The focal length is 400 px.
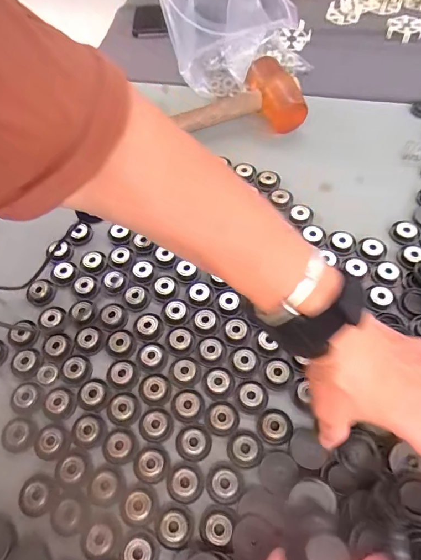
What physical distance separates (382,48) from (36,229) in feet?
2.103

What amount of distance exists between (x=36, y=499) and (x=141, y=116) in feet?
1.067

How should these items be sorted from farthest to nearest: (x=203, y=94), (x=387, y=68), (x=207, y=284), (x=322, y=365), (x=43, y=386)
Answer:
1. (x=387, y=68)
2. (x=203, y=94)
3. (x=207, y=284)
4. (x=43, y=386)
5. (x=322, y=365)

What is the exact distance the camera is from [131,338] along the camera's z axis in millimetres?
418

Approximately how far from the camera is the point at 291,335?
0.257m

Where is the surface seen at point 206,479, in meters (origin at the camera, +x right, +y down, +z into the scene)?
(-0.005, 0.176, 0.350)

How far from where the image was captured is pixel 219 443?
0.363m

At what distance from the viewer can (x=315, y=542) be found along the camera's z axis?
0.284m

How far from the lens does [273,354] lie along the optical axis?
40.2 centimetres

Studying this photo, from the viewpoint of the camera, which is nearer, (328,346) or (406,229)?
(328,346)

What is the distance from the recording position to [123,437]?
36.1cm

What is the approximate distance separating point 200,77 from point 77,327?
1.404ft

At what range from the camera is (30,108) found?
0.182 meters

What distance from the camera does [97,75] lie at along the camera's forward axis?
195 millimetres

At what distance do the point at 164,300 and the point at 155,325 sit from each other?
33 mm

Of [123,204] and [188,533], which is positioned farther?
[188,533]

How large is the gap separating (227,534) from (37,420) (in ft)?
0.671

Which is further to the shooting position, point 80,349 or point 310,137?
point 310,137

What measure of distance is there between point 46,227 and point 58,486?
0.286 metres

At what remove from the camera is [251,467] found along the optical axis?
35.2cm

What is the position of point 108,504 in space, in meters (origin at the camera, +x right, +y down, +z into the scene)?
(-0.088, 0.193, 0.334)

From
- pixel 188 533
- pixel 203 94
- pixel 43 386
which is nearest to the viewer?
pixel 188 533

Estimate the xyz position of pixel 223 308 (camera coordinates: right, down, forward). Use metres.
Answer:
(0.014, 0.032, 0.433)
